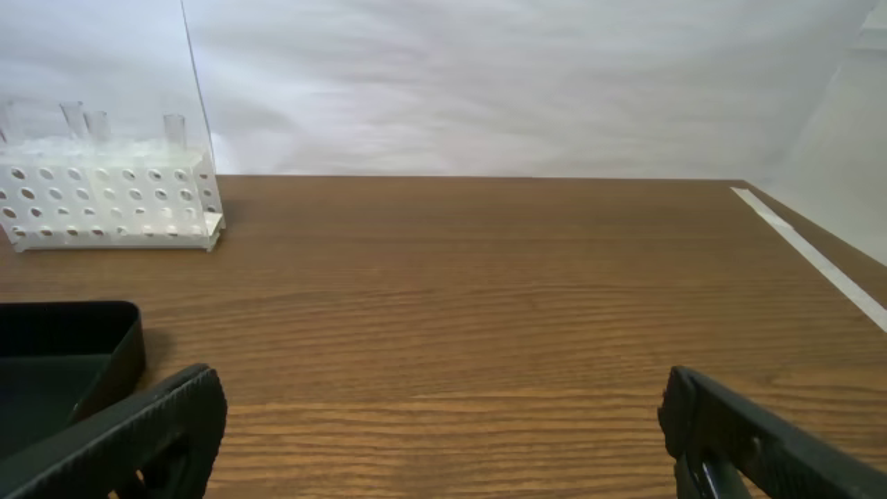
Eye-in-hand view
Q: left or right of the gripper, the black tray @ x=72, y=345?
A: From what I can see, left.
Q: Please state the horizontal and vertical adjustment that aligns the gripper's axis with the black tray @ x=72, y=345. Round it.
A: You'd move 26 cm to the left and 14 cm down.
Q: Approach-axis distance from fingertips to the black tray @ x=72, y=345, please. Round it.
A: About 17 cm.
